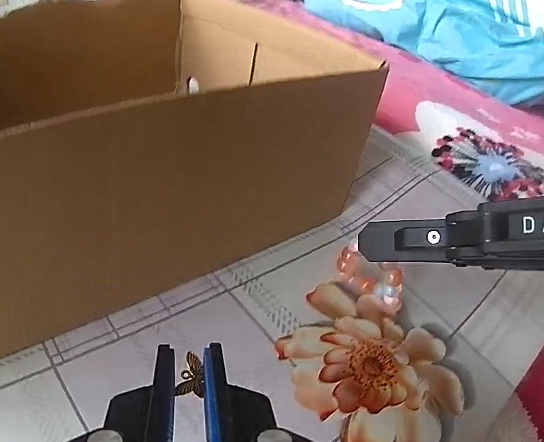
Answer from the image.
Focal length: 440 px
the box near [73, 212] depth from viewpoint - 5.8 inches.
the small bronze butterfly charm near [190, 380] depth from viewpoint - 7.1 inches.
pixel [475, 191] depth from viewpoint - 13.6 inches.
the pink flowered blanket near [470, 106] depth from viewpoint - 19.9 inches.
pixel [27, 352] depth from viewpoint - 6.7 inches.
